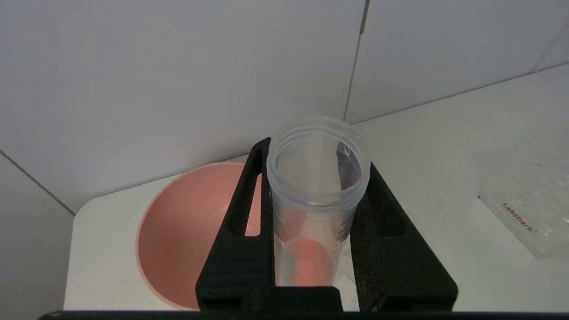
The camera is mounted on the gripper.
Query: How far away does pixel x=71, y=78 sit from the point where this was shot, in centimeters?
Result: approximately 25.7 centimeters
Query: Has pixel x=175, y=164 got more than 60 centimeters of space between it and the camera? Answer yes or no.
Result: no
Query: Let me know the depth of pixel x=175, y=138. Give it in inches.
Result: approximately 13.8 inches
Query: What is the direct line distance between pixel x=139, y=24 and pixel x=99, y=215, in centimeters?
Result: approximately 24.2 centimeters
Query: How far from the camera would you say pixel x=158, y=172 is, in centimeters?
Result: approximately 38.1 centimeters
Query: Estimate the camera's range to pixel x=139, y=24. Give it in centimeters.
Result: approximately 24.6 centimeters
